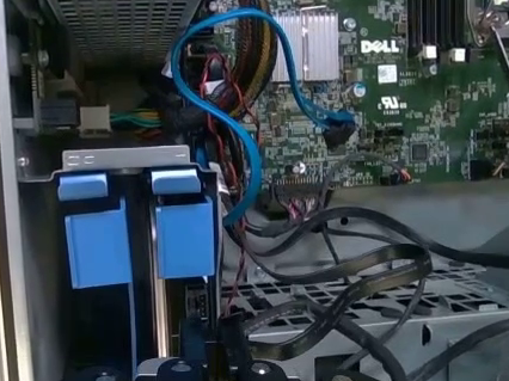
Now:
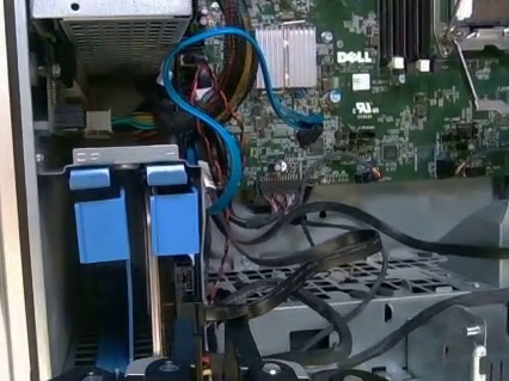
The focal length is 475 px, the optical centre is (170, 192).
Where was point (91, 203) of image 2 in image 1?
[85, 216]
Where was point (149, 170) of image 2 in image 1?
[155, 175]
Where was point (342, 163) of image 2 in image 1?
[366, 163]
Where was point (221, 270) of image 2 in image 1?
[235, 285]
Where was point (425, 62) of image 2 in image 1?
[460, 51]
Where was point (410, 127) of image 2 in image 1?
[441, 123]
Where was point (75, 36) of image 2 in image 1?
[66, 17]
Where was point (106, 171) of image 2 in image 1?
[103, 177]
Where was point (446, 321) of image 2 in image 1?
[498, 348]
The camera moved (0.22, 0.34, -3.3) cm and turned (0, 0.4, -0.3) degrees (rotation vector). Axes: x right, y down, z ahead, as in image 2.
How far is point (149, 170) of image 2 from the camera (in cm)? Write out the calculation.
Match in image 1: (155, 175)
Lens distortion: small
Without the rotation = (155, 175) rotated by (0, -0.4, 0.3) degrees = (152, 175)
Shift in y = 175 - 170 = 5 px, too small to triangulate
Depth by eye ≈ 19.7 cm
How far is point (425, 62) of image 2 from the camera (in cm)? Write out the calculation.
Match in image 1: (460, 51)
Lens distortion: too large to triangulate
Depth by eye ≈ 33.1 cm
